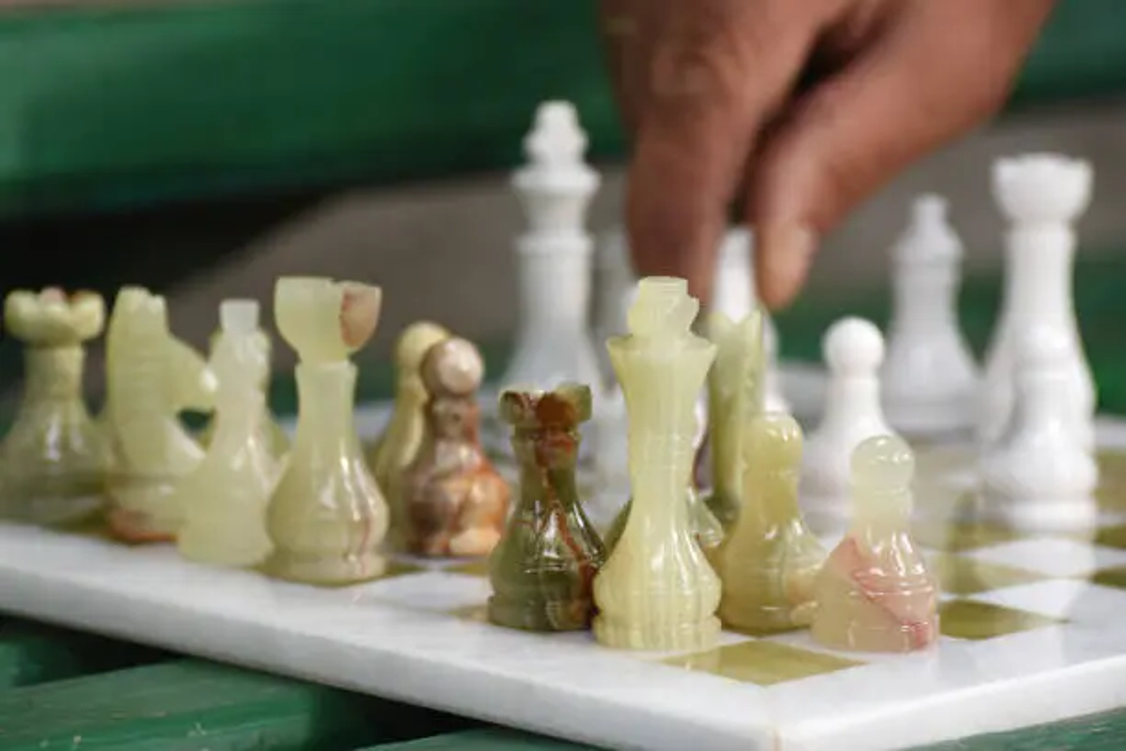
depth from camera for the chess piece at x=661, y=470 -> 724 mm
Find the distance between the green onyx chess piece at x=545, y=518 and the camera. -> 735 mm
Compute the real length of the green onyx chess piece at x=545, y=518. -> 50 mm
